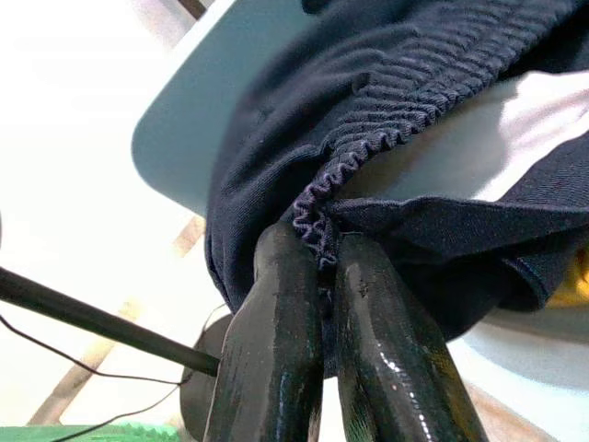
Question: Please determine how far apart the spot at pixel (375, 247) and the spot at pixel (22, 305) are. (Unit: mm)
Answer: 589 mm

Question: which of the spot at pixel (373, 211) and the spot at pixel (107, 323) does the camera see from farther away
Answer: the spot at pixel (107, 323)

Question: What's the depth to the spot at pixel (22, 305) (mm)?
Answer: 508 mm

Question: The spot at pixel (375, 247) or the spot at pixel (190, 159), farther from camera?
Answer: the spot at pixel (190, 159)

Question: Camera-to-spot at pixel (57, 232) range (mm)?
Answer: 918 mm

Question: Please tell me the depth of the spot at pixel (489, 217) as seen from the camera. (Unit: mm)
Answer: 82 mm

Question: Estimate the true distance between the spot at pixel (57, 232) and the spot at pixel (107, 323). (Unit: mm)
Answer: 451 mm

